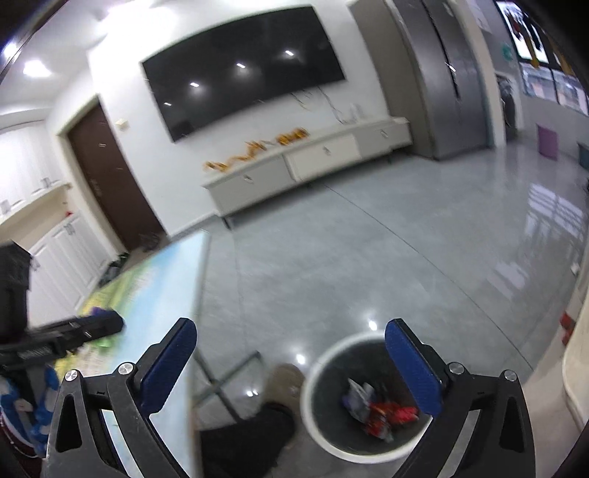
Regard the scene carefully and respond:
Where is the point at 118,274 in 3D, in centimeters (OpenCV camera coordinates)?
(-193.8, 21.0, 200.7)

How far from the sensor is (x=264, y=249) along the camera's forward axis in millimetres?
1320

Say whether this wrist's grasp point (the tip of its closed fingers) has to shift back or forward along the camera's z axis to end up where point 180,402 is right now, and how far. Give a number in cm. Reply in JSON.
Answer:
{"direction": "forward", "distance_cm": 6.9}

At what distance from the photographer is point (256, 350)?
783mm

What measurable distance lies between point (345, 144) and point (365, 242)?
0.979 metres

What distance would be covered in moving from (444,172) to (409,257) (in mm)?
1052

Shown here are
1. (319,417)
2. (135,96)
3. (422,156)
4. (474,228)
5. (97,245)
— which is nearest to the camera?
(319,417)

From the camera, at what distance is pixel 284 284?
3.360 ft

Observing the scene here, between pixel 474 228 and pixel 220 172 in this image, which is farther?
pixel 220 172

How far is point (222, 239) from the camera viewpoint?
162.2 cm

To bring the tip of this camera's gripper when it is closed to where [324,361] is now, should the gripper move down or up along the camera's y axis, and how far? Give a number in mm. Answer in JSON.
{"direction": "down", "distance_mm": 166}

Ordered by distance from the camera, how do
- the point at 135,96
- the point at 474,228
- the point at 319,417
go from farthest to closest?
the point at 135,96
the point at 474,228
the point at 319,417

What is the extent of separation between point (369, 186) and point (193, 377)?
5.261 feet

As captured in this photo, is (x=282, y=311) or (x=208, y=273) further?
(x=208, y=273)

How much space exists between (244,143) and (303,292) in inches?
54.34

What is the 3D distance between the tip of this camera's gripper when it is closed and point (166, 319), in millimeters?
300

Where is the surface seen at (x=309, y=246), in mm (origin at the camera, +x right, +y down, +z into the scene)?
(99, -51, 1193)

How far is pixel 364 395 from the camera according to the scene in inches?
16.58

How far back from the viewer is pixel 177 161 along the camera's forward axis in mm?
1614

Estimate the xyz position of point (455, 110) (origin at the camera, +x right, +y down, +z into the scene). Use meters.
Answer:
(1.439, -1.278, 1.271)

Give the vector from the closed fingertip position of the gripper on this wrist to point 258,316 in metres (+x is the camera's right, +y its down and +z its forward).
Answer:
(-0.135, 0.214, 0.791)

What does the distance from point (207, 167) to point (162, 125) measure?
0.591 meters

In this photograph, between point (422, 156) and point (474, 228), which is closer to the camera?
point (474, 228)

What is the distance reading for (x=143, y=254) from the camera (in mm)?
2133

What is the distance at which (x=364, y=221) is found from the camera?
1.211 m

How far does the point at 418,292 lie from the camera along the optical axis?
736mm

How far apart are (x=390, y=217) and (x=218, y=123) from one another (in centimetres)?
147.1
